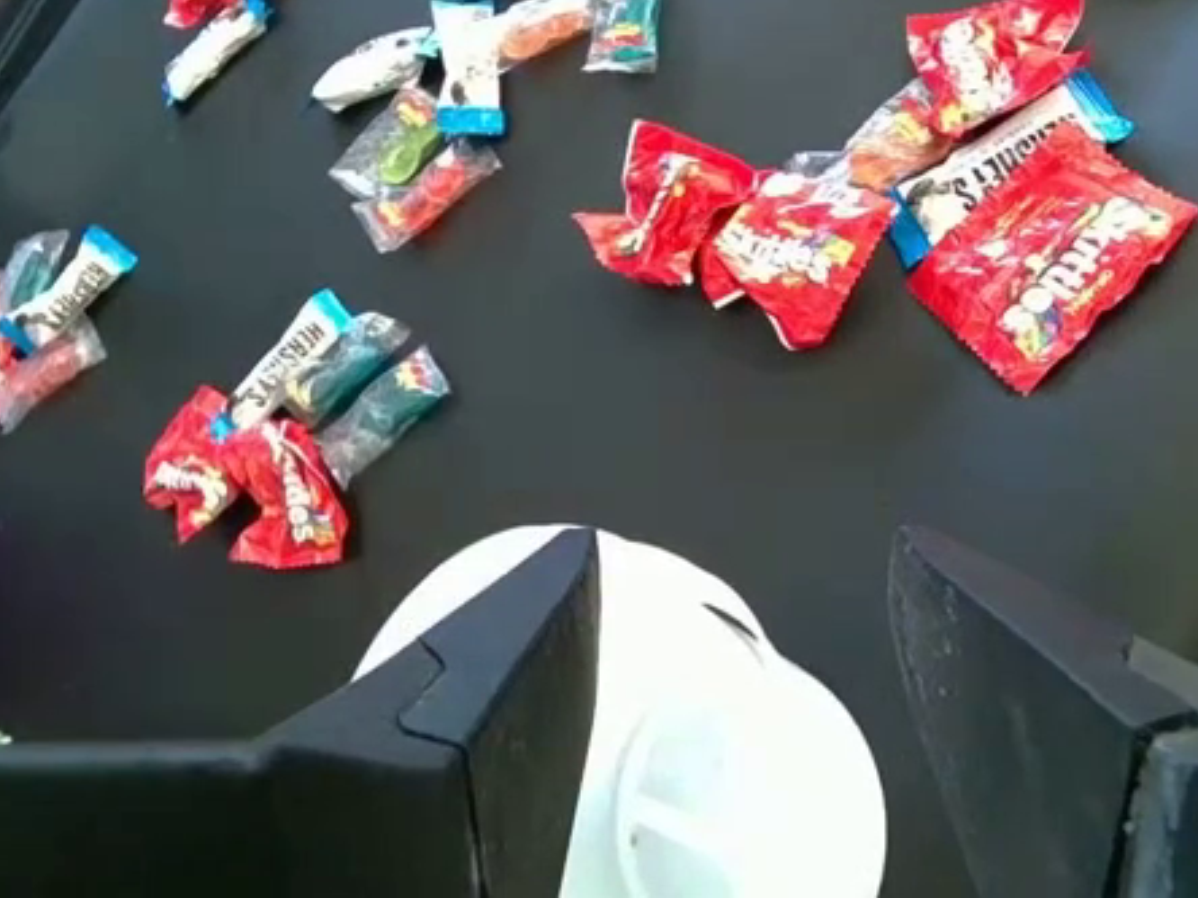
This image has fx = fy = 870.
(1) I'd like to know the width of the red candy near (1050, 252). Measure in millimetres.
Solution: 81 millimetres
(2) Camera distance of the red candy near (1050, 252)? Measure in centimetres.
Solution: 31 centimetres
